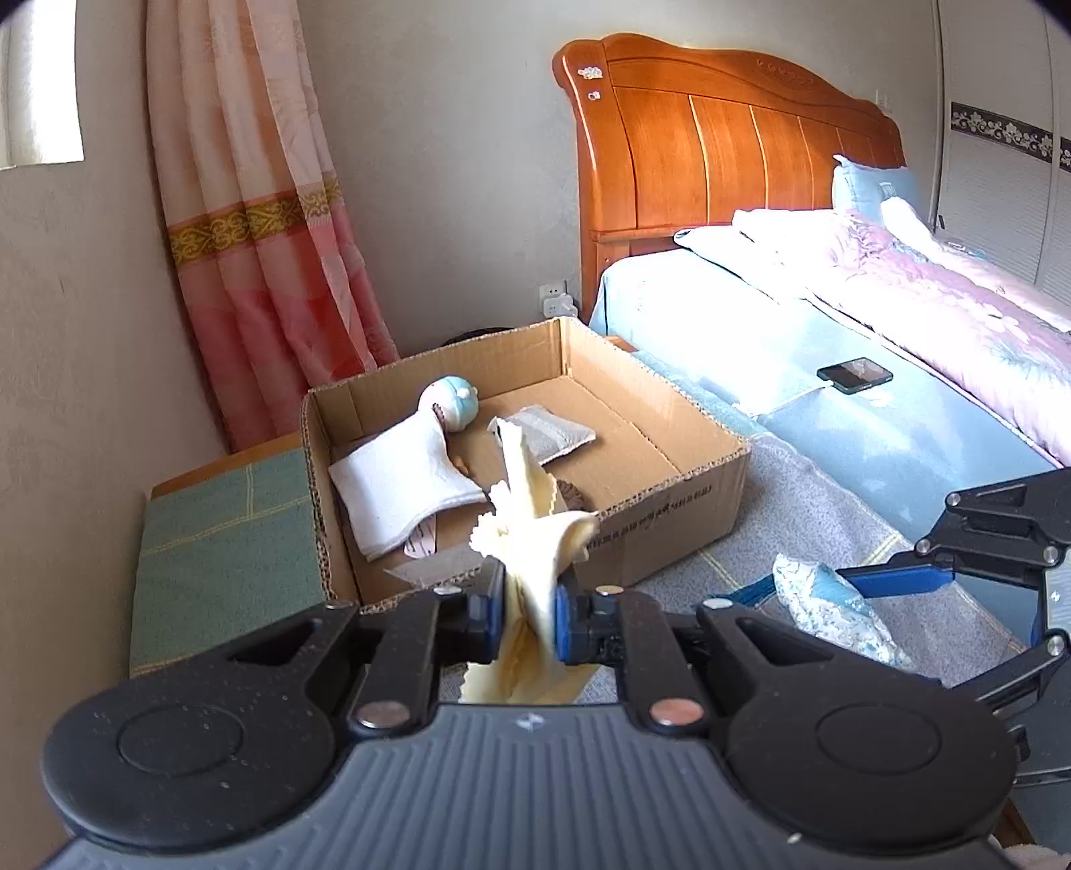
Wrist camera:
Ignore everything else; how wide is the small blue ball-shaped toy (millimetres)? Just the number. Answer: 46
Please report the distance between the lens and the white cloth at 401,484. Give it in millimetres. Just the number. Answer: 337
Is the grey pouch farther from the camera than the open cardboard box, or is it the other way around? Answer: grey pouch
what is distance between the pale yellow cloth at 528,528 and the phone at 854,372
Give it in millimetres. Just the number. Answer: 799
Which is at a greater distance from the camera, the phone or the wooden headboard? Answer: wooden headboard
